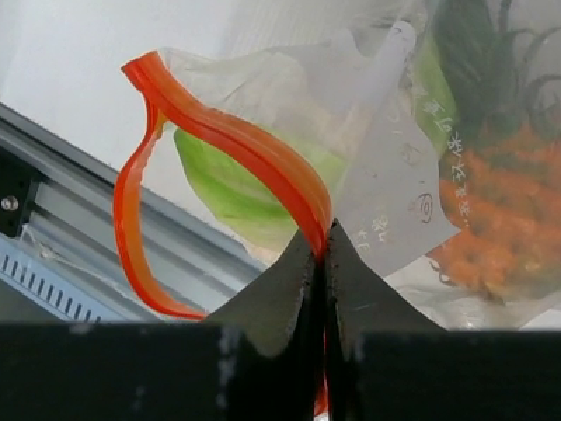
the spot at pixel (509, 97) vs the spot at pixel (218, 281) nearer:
The spot at pixel (509, 97)
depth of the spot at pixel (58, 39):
42 cm
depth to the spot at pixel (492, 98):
30 cm
